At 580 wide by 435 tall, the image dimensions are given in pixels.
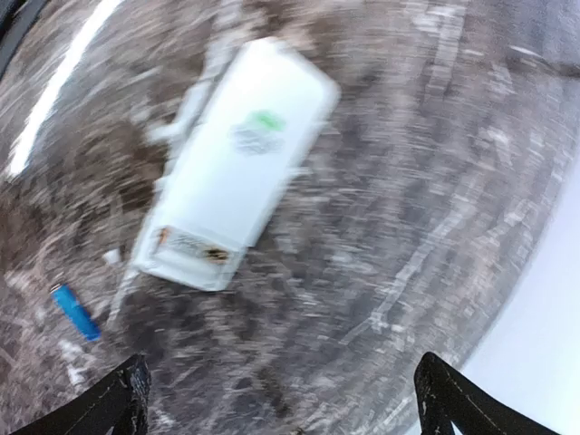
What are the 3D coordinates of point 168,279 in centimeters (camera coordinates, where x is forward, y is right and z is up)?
(16.9, -6.5, -3.5)

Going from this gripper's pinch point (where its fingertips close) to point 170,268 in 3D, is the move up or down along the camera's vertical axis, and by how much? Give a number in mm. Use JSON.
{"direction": "up", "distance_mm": 24}

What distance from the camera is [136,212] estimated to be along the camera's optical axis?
149 mm

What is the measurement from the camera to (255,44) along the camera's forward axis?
139 mm

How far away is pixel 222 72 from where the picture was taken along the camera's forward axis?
5.48 inches

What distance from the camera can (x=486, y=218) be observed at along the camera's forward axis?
10.66 inches

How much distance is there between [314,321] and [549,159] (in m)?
0.37

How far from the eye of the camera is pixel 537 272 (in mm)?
415

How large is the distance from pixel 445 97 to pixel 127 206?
0.22m

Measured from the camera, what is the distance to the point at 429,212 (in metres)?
0.23

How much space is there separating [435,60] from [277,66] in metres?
0.12

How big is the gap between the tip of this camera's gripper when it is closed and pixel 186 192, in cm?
10.2

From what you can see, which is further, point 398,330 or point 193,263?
point 398,330

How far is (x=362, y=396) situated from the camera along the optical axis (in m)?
0.31

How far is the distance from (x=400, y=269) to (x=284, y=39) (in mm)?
193

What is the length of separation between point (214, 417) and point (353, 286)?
0.550 ft

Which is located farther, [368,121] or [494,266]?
[494,266]

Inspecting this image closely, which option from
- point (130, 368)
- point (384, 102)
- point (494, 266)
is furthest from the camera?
point (494, 266)

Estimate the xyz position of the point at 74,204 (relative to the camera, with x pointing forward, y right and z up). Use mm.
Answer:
(134, -105, 7)

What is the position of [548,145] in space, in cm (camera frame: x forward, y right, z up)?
(28.7, 34.1, 9.3)

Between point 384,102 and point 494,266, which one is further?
point 494,266

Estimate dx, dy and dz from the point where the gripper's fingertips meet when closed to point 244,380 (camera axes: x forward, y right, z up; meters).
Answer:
(0.130, -0.030, -0.077)

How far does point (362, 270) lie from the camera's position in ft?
0.73

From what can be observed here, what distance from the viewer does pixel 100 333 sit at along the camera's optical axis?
0.537 ft

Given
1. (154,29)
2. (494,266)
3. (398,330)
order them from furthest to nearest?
(494,266)
(398,330)
(154,29)

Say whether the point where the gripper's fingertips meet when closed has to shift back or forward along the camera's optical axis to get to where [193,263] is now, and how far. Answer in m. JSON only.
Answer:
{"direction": "forward", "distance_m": 0.075}

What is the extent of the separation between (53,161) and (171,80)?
71 mm
